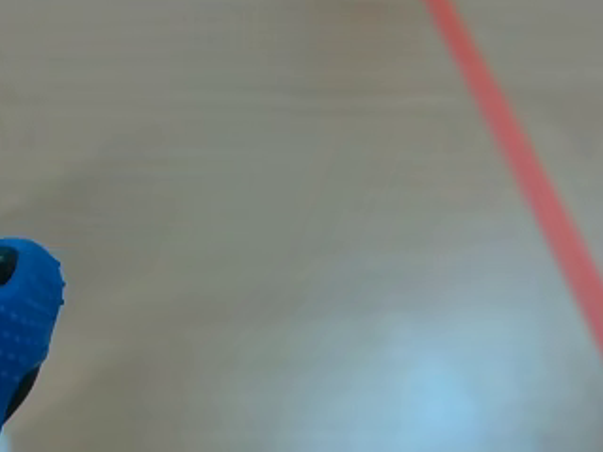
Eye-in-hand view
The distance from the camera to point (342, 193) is 37.2 cm.
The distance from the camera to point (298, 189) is 37.0 cm.
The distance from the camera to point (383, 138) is 40.2 cm.
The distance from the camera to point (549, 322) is 33.3 cm.
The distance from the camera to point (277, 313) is 32.0 cm.
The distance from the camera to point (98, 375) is 29.2 cm.
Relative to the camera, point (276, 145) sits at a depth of 38.9 cm.
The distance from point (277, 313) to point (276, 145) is 10.5 cm.
